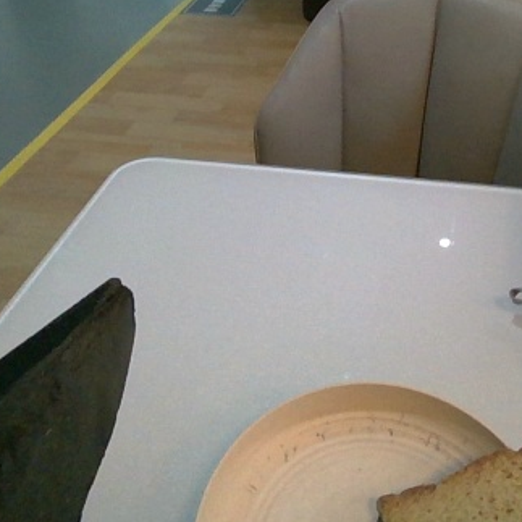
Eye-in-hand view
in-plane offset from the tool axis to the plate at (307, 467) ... Left by 1.1 inches and down by 13.2 inches
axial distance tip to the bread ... 6.2 inches
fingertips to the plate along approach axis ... 8.2 inches
